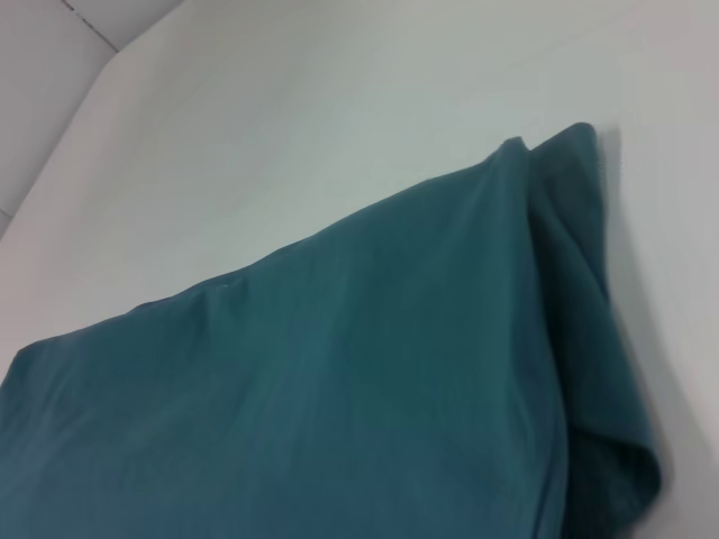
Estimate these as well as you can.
<question>What's the camera depth reading for the surface at [23, 29]?</question>
<answer>108.0 centimeters</answer>
<question>Which is the closer of the two, the surface at [101, 175] or the shirt @ [338, 393]?</question>
<answer>the shirt @ [338, 393]</answer>
<question>distance camera the surface at [175, 458]</question>
<answer>38.0 centimeters</answer>
<question>The shirt @ [338, 393] from the surface at [16, 523], distance?</question>
<answer>26.7 centimeters</answer>
